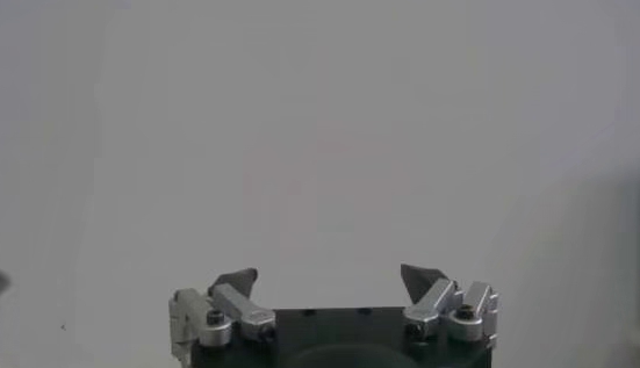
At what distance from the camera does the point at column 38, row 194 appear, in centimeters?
It's roughly 49.4 cm from the lens.

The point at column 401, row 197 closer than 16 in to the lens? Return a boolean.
False

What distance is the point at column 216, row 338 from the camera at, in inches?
About 5.4 in from the camera.

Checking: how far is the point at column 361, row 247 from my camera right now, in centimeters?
51.2 cm or so.

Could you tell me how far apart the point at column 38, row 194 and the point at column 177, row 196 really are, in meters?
roughly 0.177 m

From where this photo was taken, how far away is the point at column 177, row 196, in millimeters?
Close to 507 mm.

